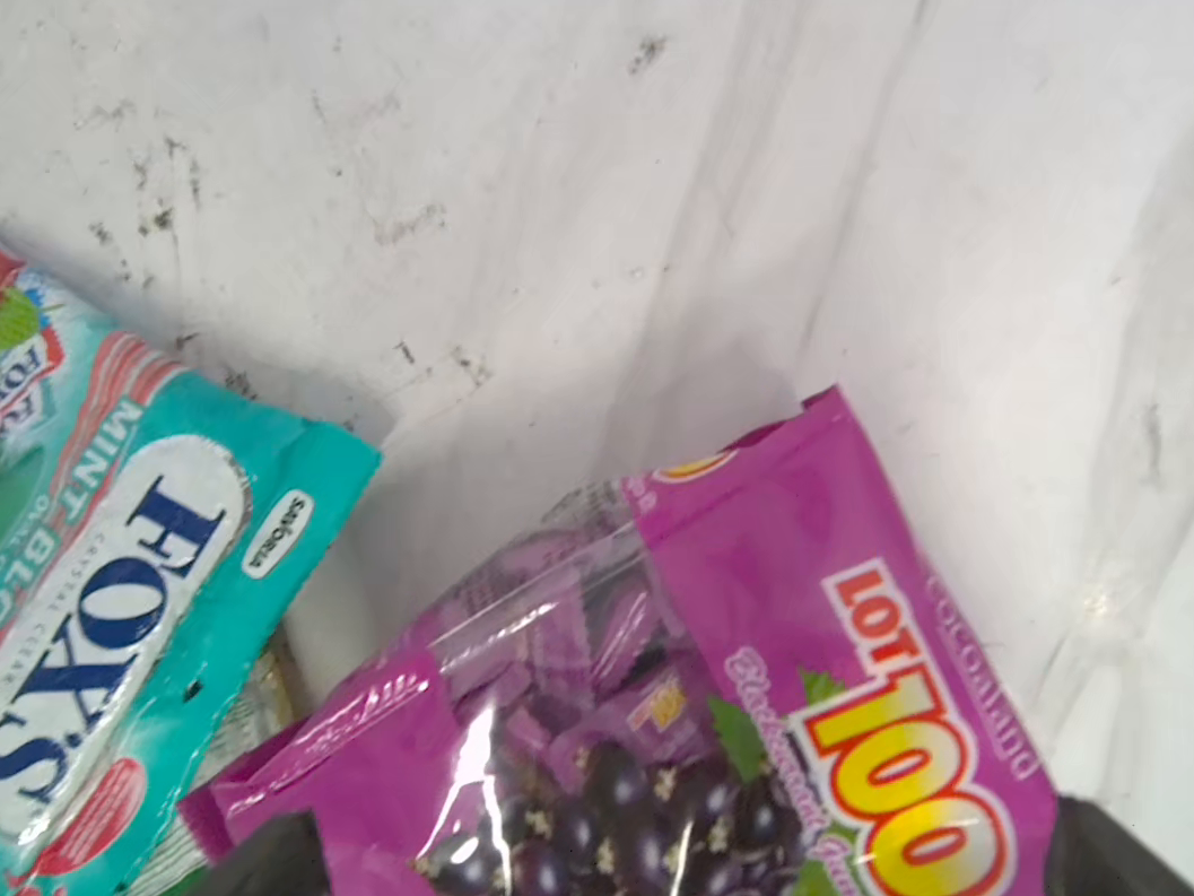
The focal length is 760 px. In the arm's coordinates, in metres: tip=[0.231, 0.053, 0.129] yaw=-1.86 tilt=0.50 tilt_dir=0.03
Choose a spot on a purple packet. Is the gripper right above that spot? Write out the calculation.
Purple packet: at (660, 692)
Going straight down, the gripper lands at: (717, 675)
Error right in the picture ≈ -0.012 m
Error up in the picture ≈ -0.003 m
Picture right, in the arm's axes = (cos(yaw), sin(yaw)) = (cos(-1.86), sin(-1.86)) = (-0.285, -0.958)
Picture up, in the arm's axes = (-sin(yaw), cos(yaw)) = (0.958, -0.285)
Move = error right × picture right + error up × picture up = -0.012 × (-0.285, -0.958) + (-0.003) × (0.958, -0.285) = (0.001, 0.012) m
Target = tip + move = (0.231, 0.053) + (0.001, 0.012) = (0.232, 0.065) m
Distance to move = √(0.001² + 0.012²) = 0.012 m
Lined up (within 0.02 m)? 0.012 < 0.02, so yes
